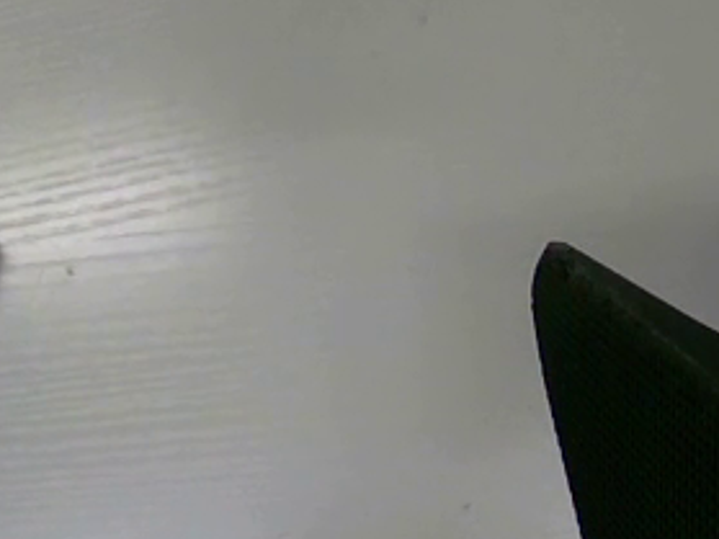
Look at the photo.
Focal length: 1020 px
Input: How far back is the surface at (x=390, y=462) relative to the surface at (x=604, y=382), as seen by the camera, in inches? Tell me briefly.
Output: Roughly 9.0 inches.
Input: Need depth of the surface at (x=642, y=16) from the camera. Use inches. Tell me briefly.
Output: That's 13.0 inches.
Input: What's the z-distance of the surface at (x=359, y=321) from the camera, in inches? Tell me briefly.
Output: 13.6 inches or so.
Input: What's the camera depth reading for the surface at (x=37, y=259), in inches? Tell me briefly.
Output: That's 14.0 inches.
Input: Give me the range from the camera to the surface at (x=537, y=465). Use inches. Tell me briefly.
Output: It's about 13.6 inches away.
